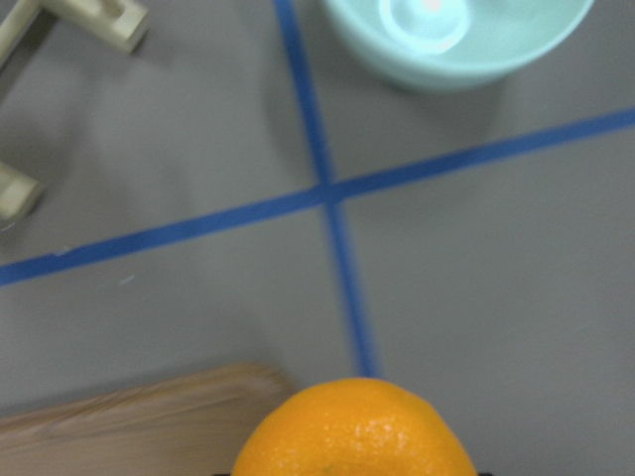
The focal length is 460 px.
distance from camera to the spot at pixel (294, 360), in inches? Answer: 8.8 in
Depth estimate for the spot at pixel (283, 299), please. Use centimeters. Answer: 22.9 cm
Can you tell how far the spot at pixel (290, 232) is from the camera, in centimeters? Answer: 23.3 cm
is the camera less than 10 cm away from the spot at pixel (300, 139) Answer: No
